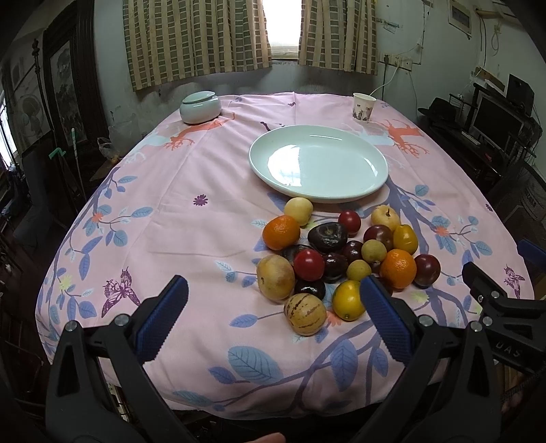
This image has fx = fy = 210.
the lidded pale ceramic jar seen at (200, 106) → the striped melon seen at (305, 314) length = 62.2 cm
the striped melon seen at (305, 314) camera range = 16.4 cm
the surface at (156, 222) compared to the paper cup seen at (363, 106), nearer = the surface at (156, 222)
